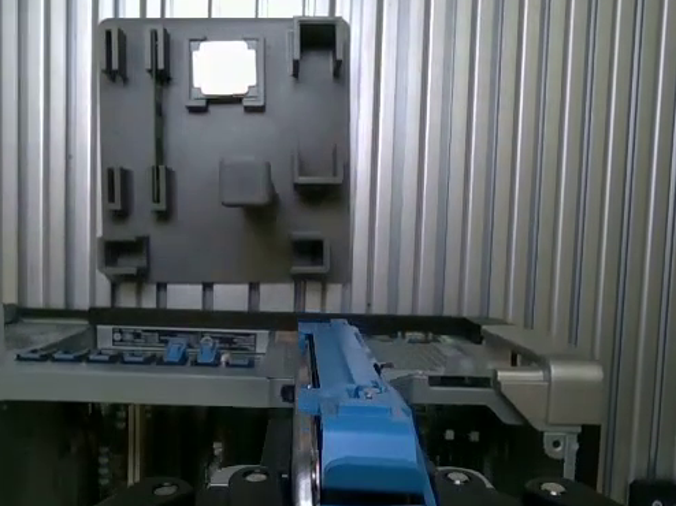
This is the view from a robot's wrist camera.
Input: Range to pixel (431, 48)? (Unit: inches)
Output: Looks like 18.3 in.
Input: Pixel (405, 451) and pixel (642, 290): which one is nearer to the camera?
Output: I'd say pixel (405, 451).
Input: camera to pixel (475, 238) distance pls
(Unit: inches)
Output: It's roughly 18.4 in from the lens.
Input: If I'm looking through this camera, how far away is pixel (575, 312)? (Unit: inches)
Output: Looks like 18.9 in.
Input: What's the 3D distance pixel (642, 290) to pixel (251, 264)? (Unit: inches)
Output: They're about 13.4 in apart.
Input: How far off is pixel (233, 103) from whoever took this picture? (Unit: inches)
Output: Its depth is about 17.4 in.
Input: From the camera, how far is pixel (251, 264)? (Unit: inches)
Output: 17.8 in or so.
